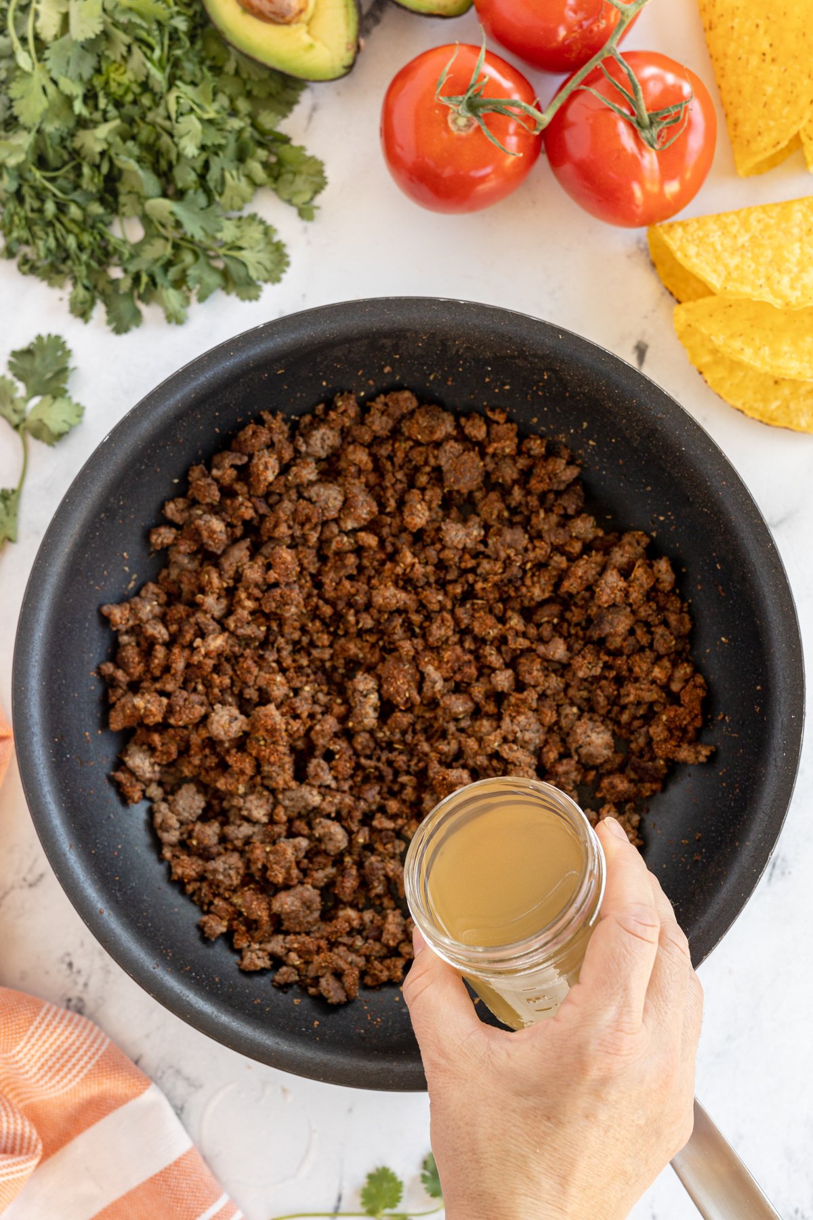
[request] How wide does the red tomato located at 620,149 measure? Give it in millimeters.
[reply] The true width of the red tomato located at 620,149 is 71 mm.
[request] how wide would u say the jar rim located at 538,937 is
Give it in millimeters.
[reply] For the jar rim located at 538,937, the width is 67 mm.
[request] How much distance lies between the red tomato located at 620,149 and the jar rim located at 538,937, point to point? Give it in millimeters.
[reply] From the red tomato located at 620,149 to the jar rim located at 538,937 it is 326 mm.
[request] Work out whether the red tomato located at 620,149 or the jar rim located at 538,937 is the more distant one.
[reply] Of the red tomato located at 620,149 and the jar rim located at 538,937, the one farther from the camera is the red tomato.
